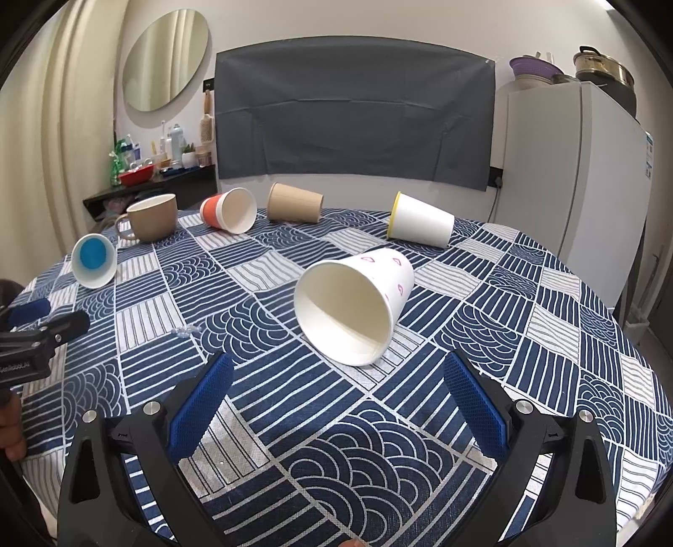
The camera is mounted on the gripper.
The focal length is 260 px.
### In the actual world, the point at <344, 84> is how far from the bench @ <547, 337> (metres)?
About 1.009 metres.

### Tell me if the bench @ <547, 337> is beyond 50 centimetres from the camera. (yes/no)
No

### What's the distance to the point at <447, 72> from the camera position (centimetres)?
It's 69.9 centimetres away.

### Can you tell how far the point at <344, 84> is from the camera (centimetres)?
Close to 78.0 centimetres.

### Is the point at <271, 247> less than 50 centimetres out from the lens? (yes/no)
Yes

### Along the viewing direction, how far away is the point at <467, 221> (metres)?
That's 0.490 metres.

